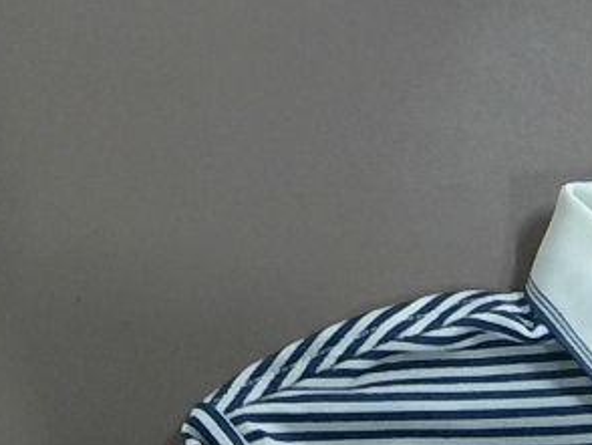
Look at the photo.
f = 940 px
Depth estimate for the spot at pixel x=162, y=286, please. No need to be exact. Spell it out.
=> thirty centimetres
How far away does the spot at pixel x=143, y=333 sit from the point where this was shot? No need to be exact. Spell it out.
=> thirty centimetres
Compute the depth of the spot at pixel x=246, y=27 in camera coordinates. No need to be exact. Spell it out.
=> thirty-three centimetres
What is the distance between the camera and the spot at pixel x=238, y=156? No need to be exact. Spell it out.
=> thirty-two centimetres
